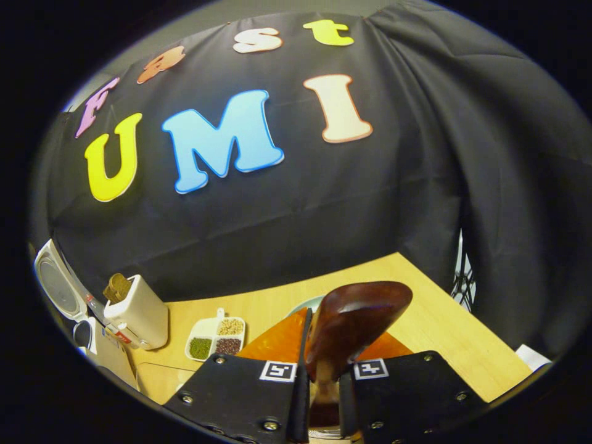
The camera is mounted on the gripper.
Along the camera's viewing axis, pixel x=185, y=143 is 510 millimeters out.
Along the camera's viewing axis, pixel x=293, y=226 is 610 millimeters out.
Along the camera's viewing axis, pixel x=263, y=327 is 386 millimeters out.
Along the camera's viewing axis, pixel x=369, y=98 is 521 millimeters out.
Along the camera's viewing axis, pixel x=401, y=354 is 68 millimeters out.
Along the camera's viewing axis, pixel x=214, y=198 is 571 millimeters out.
